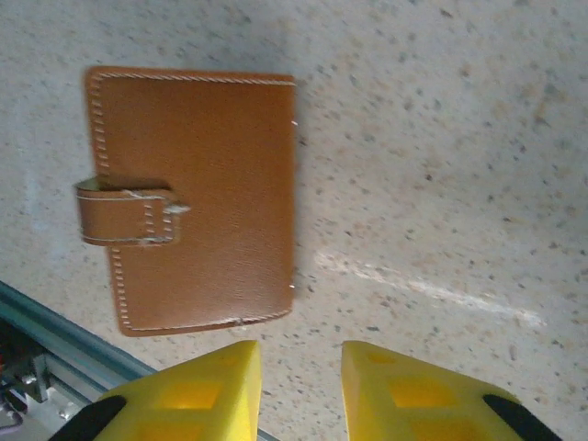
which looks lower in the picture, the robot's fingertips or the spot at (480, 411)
In the picture, the spot at (480, 411) appears lower than the robot's fingertips.
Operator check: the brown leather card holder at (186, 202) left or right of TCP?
Left, as far as I can tell.
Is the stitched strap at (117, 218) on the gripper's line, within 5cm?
no
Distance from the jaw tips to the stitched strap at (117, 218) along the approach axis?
Around 1.9in forward.
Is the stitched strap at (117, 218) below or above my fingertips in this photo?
The stitched strap at (117, 218) appears above the fingertips in the photo.
